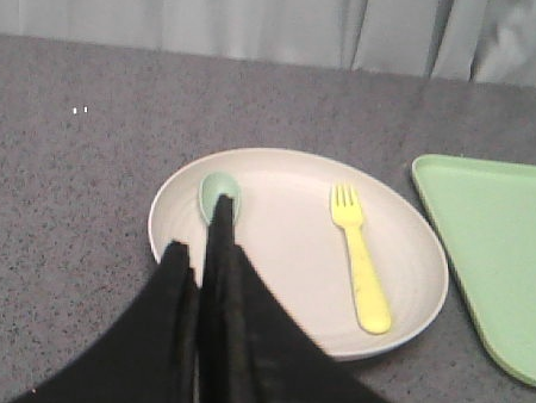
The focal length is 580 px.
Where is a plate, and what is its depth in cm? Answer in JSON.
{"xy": [293, 243], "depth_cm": 47.6}
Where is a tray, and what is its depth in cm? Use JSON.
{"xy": [512, 221], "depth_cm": 53.6}
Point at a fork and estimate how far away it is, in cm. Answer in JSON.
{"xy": [372, 309], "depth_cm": 41.3}
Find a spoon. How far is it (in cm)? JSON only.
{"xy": [218, 184], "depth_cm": 49.7}
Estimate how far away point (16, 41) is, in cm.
75.1
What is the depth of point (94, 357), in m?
0.072
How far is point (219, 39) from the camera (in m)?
0.772
